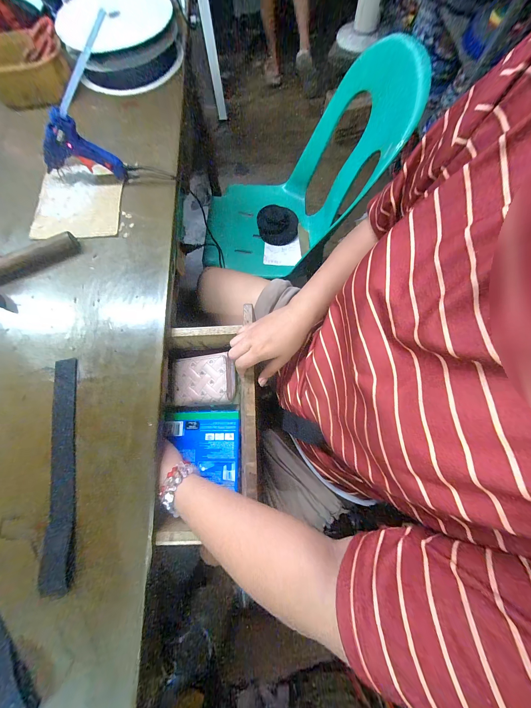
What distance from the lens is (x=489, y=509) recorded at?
13.2cm

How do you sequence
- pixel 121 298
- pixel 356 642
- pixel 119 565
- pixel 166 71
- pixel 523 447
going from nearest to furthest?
pixel 523 447
pixel 356 642
pixel 119 565
pixel 121 298
pixel 166 71

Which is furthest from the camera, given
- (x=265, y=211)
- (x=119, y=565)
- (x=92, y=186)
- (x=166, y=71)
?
(x=265, y=211)

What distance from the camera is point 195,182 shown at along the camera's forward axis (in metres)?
1.135

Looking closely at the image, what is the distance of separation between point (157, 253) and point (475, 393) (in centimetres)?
45.4

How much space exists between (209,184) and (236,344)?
1228 millimetres

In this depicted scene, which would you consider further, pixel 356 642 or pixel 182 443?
pixel 182 443

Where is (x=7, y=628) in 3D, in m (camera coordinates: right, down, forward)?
(-0.283, 0.301, 0.247)

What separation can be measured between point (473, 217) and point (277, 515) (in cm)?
31.2

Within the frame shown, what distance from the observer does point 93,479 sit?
297mm

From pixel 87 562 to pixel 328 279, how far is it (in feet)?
1.525

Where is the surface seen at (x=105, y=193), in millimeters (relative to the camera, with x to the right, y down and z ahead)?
(-300, -300, 421)

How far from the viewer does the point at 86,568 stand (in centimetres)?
26.5

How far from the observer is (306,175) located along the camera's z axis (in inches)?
30.10

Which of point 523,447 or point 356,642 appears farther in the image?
point 356,642

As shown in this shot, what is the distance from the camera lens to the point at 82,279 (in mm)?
372

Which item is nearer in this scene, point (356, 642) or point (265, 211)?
point (356, 642)

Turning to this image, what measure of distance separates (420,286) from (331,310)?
107 millimetres

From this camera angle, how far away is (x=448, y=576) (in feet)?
0.471

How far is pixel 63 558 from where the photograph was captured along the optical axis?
264mm

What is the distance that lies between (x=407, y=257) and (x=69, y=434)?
452 mm

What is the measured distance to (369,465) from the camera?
0.207 meters

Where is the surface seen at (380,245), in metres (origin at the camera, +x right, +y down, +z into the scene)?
(0.108, -0.102, 0.212)
